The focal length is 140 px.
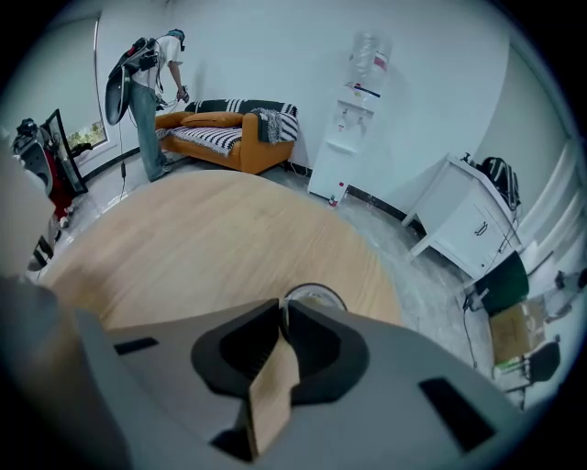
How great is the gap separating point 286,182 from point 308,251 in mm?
1157

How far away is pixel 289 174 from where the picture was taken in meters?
1.329

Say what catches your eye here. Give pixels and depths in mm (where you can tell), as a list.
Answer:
- person [146,91]
- white cabinet [468,220]
- orange sofa [220,137]: 793 mm
- water dispenser [353,118]

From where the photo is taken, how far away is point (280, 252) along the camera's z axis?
171 mm

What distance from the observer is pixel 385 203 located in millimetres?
1187

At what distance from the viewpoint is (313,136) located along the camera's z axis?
43.39 inches

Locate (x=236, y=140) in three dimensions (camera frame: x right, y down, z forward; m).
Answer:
(-0.327, -0.615, 0.780)

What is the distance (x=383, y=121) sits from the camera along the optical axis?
772 millimetres

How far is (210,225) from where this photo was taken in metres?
0.179

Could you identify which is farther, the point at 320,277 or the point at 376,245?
the point at 376,245

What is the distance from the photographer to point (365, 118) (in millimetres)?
646

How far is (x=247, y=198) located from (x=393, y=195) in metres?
1.425

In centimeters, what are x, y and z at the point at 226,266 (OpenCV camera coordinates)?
(-6.7, 3.5, 14.6)

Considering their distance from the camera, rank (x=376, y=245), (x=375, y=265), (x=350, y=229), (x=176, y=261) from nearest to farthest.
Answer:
(x=176, y=261) → (x=375, y=265) → (x=350, y=229) → (x=376, y=245)

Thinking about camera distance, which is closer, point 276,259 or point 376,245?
point 276,259

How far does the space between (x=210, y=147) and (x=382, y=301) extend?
119.4cm

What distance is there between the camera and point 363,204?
1.257 m

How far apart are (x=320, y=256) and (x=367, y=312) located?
3.55 inches
